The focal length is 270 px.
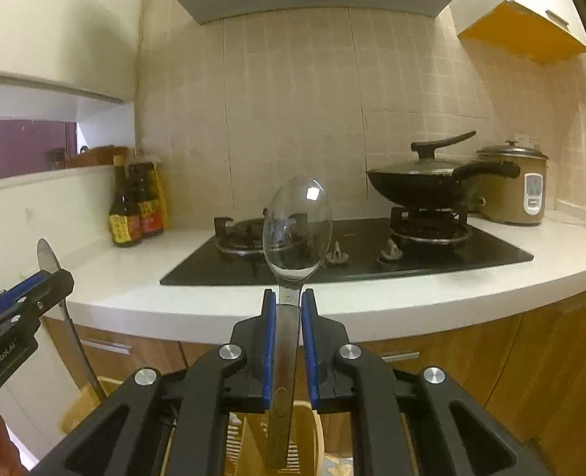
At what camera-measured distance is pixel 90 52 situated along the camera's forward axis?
0.514m

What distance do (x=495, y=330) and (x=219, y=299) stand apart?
18.23 inches

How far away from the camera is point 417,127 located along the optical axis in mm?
812

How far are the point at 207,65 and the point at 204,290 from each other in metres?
0.794

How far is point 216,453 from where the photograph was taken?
4.5 cm

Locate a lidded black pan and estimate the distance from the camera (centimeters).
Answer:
(423, 187), 51.7 centimeters

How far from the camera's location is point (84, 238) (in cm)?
59.9

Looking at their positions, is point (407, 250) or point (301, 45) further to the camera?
point (301, 45)

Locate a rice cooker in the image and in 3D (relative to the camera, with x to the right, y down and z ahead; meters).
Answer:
[512, 187], at (0.667, -0.151, 0.622)

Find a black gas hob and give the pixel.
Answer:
(352,254)

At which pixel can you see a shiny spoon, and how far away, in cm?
[297, 229], 12.8 cm

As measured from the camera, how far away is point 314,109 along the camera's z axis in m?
0.819

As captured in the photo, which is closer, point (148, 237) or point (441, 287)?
point (441, 287)

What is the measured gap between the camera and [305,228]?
0.128 meters

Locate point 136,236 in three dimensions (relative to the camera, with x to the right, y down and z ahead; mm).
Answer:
(-465, -5, 720)

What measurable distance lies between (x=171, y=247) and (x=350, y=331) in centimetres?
52.8

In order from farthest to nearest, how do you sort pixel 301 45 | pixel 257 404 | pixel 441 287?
pixel 301 45 → pixel 441 287 → pixel 257 404

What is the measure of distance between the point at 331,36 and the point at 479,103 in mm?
601

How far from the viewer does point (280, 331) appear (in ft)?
0.390

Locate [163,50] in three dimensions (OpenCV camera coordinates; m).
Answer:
(-0.488, -0.706, 0.769)

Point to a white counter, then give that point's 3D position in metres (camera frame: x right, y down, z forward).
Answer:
(379,295), at (0.122, 0.081, 0.368)

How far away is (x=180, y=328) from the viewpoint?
35.8cm
